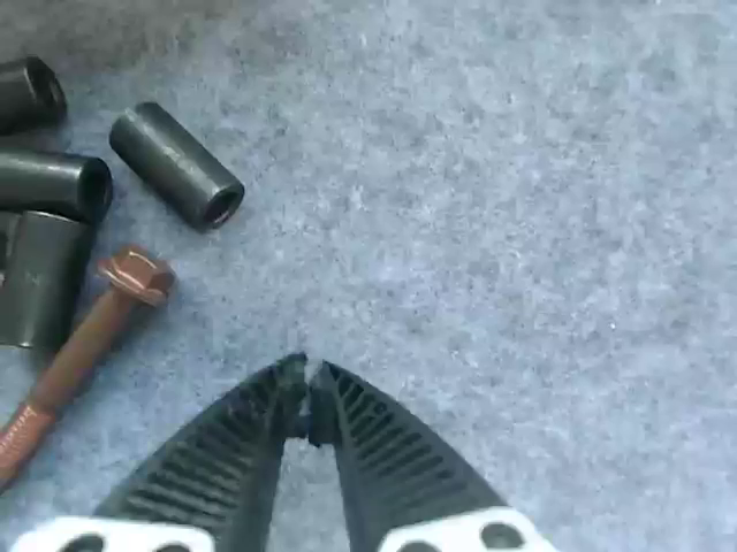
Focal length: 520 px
viewer distance to the black sleeve near [175, 163]:
13 cm
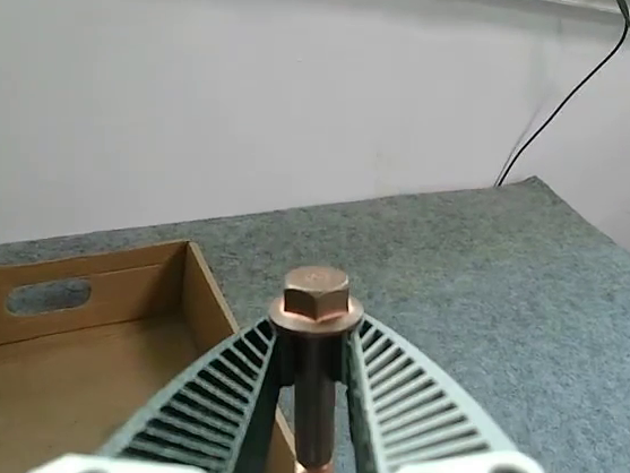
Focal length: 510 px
viewer distance to the copper-coloured hex-head bolt near [319, 298]:
11 cm
